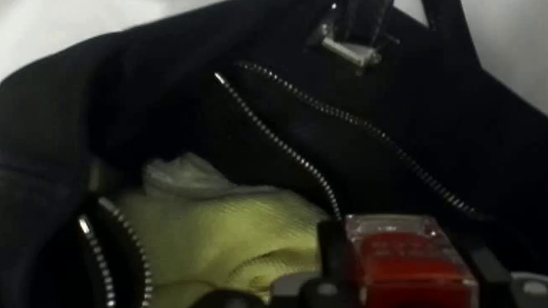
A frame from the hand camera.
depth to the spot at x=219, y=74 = 21.6 centimetres
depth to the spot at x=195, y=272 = 26.2 centimetres
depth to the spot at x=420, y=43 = 20.1 centimetres
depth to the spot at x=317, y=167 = 23.2 centimetres
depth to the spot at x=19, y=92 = 16.7 centimetres
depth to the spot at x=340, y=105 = 22.1 centimetres
